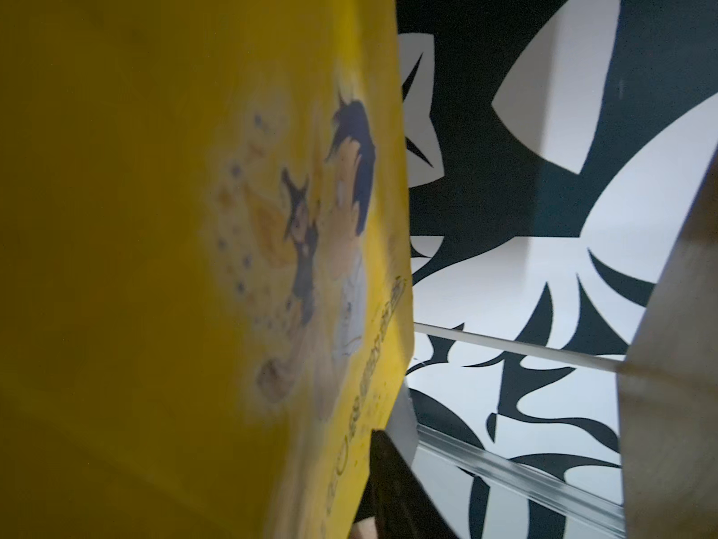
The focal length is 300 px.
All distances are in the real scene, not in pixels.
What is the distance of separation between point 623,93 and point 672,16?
0.119ft

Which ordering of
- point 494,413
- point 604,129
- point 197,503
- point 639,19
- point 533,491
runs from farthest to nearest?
point 533,491 > point 494,413 > point 604,129 > point 639,19 > point 197,503

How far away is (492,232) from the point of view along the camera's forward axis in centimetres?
31.9

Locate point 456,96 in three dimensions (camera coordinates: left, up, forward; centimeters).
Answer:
(-7.4, 12.7, 25.2)

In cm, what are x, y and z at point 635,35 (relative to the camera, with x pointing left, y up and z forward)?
(-15.7, 12.7, 20.4)

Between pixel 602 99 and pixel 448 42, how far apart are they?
4.20 inches

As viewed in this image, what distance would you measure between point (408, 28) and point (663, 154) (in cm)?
19.1

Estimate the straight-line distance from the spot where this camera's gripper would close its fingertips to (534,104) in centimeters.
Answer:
26.0

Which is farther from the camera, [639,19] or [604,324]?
[604,324]

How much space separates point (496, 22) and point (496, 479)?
0.66 m

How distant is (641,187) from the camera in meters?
0.25

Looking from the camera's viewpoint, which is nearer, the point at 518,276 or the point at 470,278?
the point at 518,276

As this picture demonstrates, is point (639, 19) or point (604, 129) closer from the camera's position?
point (639, 19)

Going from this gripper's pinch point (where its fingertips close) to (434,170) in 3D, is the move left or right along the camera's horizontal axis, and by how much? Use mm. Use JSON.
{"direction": "right", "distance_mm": 83}

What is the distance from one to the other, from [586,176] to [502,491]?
562 millimetres

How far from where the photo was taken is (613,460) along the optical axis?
1.549ft

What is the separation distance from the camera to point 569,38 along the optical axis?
212 mm

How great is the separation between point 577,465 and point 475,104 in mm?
541

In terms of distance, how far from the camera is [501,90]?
24.1 centimetres

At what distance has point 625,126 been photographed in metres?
0.23

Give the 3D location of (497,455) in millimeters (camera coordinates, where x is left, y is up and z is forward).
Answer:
(-254, -326, 609)

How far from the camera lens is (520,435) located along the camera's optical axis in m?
0.54

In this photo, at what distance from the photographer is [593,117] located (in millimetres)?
234

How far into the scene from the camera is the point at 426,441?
0.65 m

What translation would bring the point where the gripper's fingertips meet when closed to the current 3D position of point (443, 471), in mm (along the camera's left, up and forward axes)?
(-177, -323, 534)

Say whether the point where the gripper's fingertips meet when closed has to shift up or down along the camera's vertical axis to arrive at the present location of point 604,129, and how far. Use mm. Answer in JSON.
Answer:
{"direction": "up", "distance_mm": 141}

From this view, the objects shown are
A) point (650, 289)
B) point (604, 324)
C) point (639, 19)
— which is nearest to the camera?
point (639, 19)
